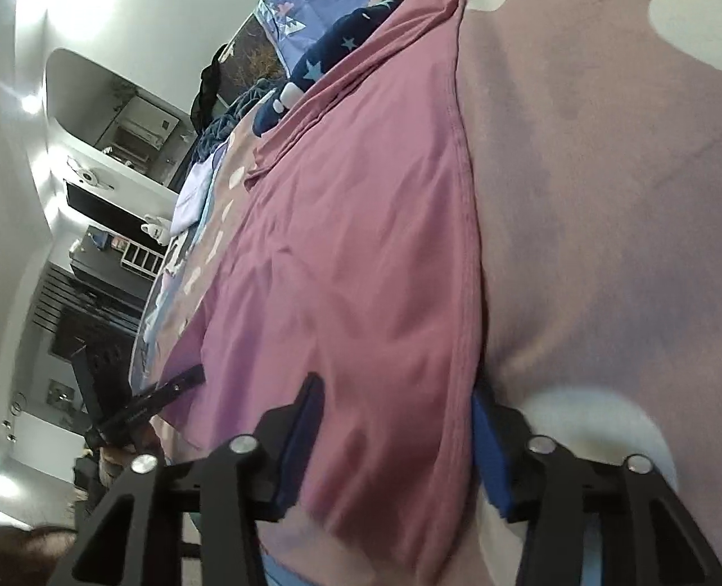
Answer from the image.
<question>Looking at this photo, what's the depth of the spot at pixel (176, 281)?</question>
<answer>31.5 inches</answer>
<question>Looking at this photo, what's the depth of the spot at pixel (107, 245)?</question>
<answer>136.6 inches</answer>
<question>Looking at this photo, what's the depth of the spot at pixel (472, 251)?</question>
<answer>4.6 inches</answer>
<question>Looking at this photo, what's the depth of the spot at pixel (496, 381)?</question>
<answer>3.8 inches</answer>
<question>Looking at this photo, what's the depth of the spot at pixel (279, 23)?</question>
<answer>38.3 inches</answer>
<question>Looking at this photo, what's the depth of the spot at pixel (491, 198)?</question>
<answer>4.5 inches</answer>
